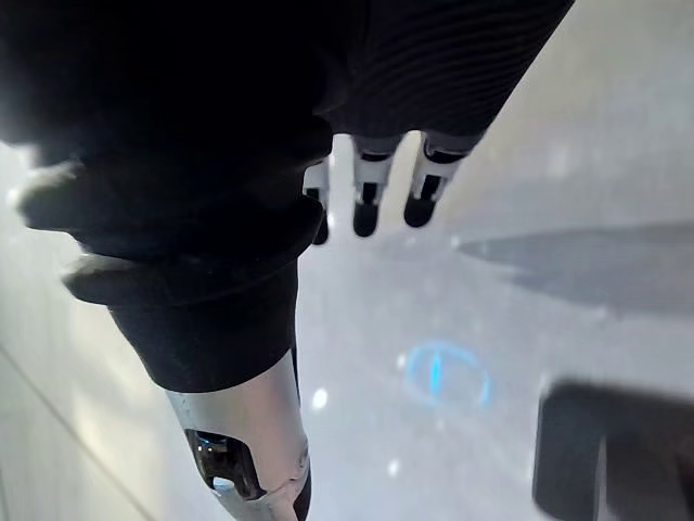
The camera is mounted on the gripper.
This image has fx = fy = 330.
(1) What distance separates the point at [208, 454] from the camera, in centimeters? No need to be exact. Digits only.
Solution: 7
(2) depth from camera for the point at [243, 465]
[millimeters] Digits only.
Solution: 76
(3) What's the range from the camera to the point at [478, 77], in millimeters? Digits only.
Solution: 70
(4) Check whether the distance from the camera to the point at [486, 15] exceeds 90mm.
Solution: no
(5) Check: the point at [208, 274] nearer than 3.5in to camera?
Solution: yes
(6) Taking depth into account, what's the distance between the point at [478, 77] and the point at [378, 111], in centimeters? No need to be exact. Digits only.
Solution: 2
